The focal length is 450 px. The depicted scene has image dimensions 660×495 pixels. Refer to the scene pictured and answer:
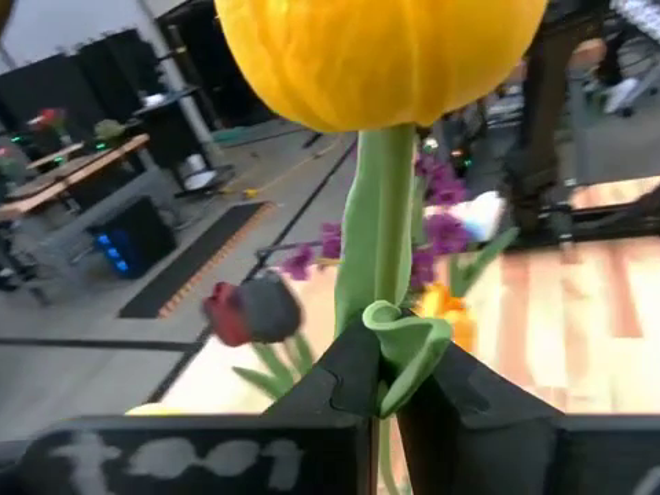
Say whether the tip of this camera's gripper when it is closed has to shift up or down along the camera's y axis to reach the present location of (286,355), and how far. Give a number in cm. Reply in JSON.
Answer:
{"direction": "down", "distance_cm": 5.2}

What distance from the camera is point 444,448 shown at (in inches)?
2.55

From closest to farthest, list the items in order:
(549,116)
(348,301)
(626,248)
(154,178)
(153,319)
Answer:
(348,301) < (549,116) < (626,248) < (153,319) < (154,178)

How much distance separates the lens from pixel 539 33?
478mm

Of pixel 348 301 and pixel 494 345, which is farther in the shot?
pixel 494 345

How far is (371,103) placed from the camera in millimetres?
78

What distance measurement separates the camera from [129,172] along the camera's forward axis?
3.515 metres

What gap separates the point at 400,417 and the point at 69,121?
4.079 meters

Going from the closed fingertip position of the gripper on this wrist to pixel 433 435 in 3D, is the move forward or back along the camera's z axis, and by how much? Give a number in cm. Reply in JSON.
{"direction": "back", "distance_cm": 3.9}

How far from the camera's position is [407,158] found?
8.8cm

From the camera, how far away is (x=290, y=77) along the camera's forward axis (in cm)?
7.8

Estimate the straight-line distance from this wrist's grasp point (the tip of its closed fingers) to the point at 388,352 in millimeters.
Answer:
24

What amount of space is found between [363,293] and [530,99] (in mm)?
573

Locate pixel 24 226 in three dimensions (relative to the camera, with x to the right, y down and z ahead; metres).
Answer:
(-1.966, -0.136, 2.922)

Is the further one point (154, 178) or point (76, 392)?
point (154, 178)

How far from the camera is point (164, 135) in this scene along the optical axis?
3.969 meters

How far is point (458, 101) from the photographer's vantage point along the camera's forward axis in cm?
7.9

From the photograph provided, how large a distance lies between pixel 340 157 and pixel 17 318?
282.0 centimetres

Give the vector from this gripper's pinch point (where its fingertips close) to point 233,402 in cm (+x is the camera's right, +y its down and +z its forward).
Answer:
(-11.3, 13.7, 34.6)

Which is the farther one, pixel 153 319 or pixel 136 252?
pixel 136 252

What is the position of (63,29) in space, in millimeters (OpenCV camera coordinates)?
(-2384, -1955, 4073)

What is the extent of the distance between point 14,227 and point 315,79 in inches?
146.11

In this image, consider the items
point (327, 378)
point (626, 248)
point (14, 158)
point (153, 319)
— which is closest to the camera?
point (327, 378)

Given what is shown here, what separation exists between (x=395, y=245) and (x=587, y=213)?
74.9cm

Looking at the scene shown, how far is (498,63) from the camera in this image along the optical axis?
0.250 feet

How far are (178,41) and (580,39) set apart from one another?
523.0 cm

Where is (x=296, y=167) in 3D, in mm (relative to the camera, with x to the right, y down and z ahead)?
(-307, -741, 4140)
